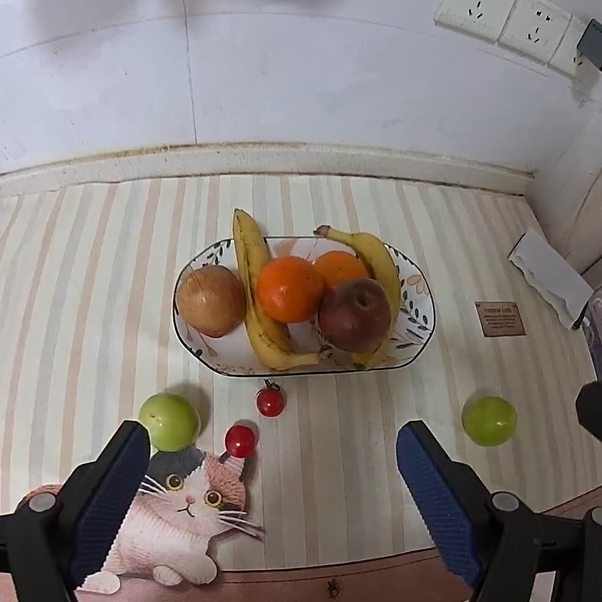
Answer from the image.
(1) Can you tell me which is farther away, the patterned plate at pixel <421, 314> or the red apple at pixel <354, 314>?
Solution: The patterned plate.
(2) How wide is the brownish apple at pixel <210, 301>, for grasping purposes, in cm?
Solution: Around 6.5 cm.
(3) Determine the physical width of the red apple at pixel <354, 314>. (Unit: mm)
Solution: Around 64 mm.
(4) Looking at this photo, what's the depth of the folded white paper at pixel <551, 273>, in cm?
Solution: Around 44.1 cm.
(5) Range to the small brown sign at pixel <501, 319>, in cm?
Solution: Around 42.4 cm.
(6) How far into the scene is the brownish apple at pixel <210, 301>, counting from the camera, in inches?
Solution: Around 13.0 in.
